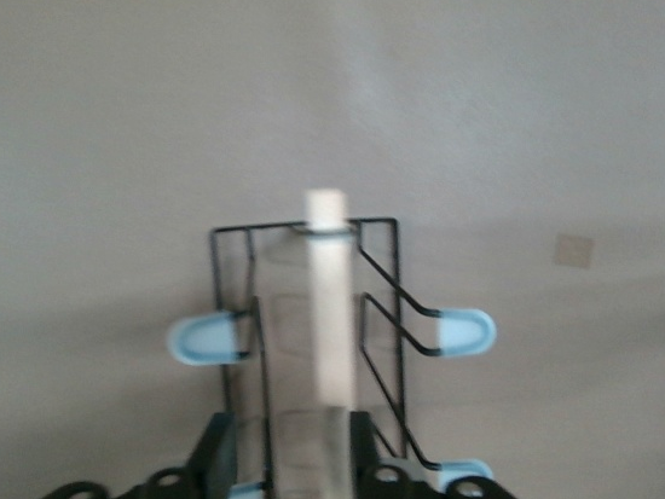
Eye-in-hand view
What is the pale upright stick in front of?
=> A black wire rack
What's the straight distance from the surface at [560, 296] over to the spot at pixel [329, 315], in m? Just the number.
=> 0.256
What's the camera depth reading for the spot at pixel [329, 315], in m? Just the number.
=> 0.175
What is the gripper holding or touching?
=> The gripper appears to be at the lower end of a pale upright stick.
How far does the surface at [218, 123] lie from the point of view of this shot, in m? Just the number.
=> 0.327
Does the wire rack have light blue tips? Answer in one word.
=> Yes
